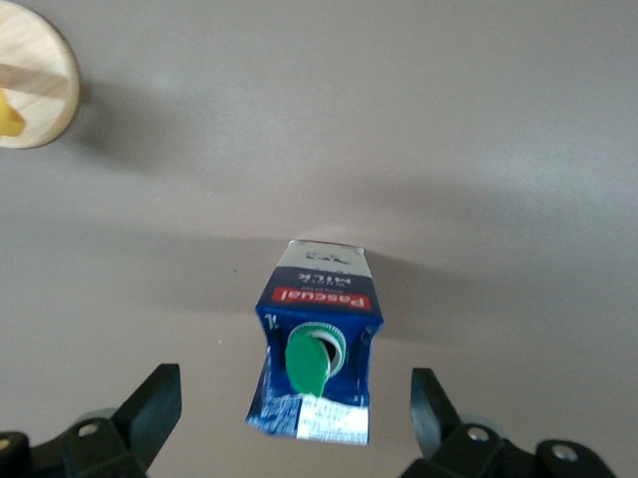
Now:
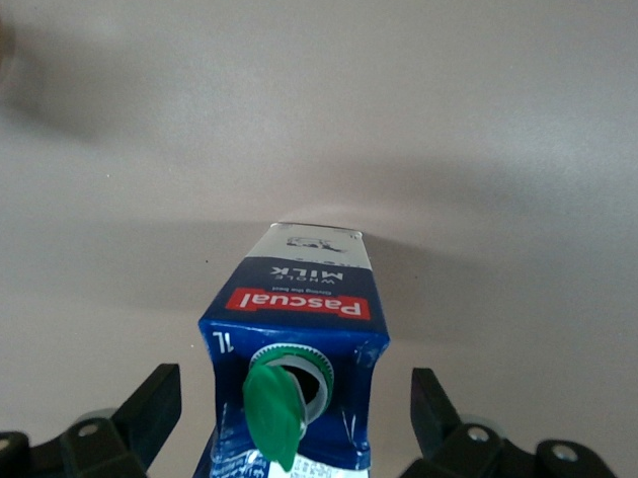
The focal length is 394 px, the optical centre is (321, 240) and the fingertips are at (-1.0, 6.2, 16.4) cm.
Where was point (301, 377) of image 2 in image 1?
[325, 343]
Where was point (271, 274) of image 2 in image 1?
[299, 279]
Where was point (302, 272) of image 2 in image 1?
[320, 278]
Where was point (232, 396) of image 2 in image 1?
[277, 358]
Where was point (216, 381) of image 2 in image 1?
[264, 349]
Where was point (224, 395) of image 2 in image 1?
[272, 356]
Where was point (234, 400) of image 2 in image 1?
[278, 361]
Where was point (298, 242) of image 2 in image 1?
[314, 256]
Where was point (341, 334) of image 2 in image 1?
[351, 318]
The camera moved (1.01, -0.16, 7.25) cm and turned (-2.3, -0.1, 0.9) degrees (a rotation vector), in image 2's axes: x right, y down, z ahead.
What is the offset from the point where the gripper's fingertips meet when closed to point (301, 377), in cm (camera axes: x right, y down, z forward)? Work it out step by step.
Same point in image 1: (325, 343)
Lens distortion: small
With the camera's turn undone = (325, 343) rotated by (2.3, 0.1, -0.9) degrees = (327, 326)
Parallax in y = 326 − 377 = -51 px
Pixels from centre = 326 − 240 = 86 px
Depth = (focal length × move down − pixels from centre × move ahead) / parallax = (394 × (-0.16) − 86 × 7.25) / (-51) = (-63.04 − 623.5) / (-51) = -686.54 / (-51) = 13.5 cm
Right of the camera = (x − centre x) × depth / focal length = (301 − 321) × 13.5 / 394 = -0.7 cm
Down from the camera = (y − centre y) × depth / focal length = (377 − 240) × 13.5 / 394 = 4.7 cm
Offset = (right, down, depth) − fingertips = (-0.7, 4.7, 13.5) − (-1.0, 6.2, 16.4) = (0.3, -1.5, -2.9) cm
Would closing now pinch that exact spot? maybe
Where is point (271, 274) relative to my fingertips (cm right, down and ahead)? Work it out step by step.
Same point in image 1: (299, 279)
Lens distortion: small
With the camera's turn undone = (299, 279) rotated by (2.3, 0.1, -0.9) degrees = (300, 263)
Parallax in x = 300 − 271 = 29 px
Pixels from centre = 300 − 321 = -21 px
Depth = (focal length × move right − pixels from centre × move ahead) / parallax = (394 × 1.01 − (-21) × 7.25) / 29 = (397.94 − (-152.25)) / 29 = 550.19 / 29 = 19.0 cm
Right of the camera = (x − centre x) × depth / focal length = (271 − 321) × 19.0 / 394 = -2.4 cm
Down from the camera = (y − centre y) × depth / focal length = (274 − 240) × 19.0 / 394 = 1.6 cm
Offset = (right, down, depth) − fingertips = (-2.4, 1.6, 19.0) − (-1.0, 6.2, 16.4) = (-1.4, -4.6, 2.6) cm
Would closing now pinch that exact spot? no
